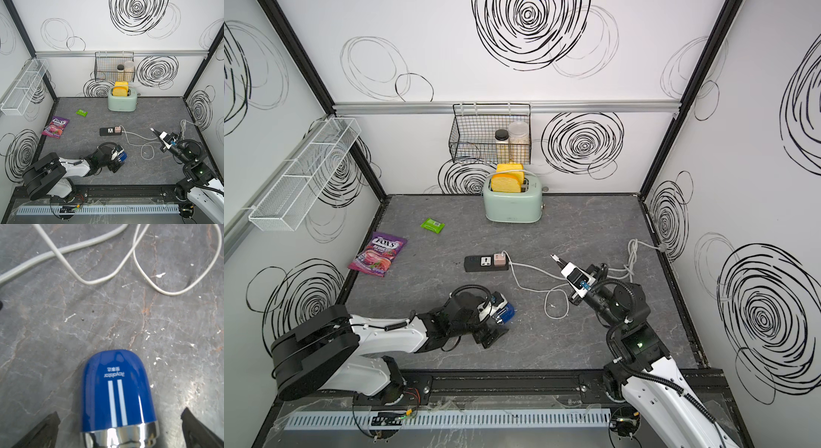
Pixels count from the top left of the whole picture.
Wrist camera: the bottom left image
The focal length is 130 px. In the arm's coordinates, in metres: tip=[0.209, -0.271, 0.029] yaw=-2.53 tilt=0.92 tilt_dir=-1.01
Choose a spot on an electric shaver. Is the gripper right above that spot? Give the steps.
Electric shaver: pixel (118, 398)
Going straight down, the gripper lands at: (119, 419)
Gap right in the picture ~ -0.001 m
Gap up in the picture ~ 0.013 m
Picture right, in the arm's axes = (cos(yaw), sin(yaw)) = (cos(-2.53), sin(-2.53)) = (-0.819, -0.574)
Picture up, in the arm's axes = (-sin(yaw), cos(yaw)) = (0.574, -0.819)
Move = gap right * picture right + gap up * picture up = -0.001 * (-0.819, -0.574) + 0.013 * (0.574, -0.819) = (0.008, -0.010) m
New position = tip + move = (0.209, -0.271) + (0.008, -0.010) = (0.217, -0.281) m
Distance to move = sqrt(0.008**2 + (-0.010)**2) = 0.013 m
Lined up (within 0.02 m)? 0.013 < 0.02, so yes
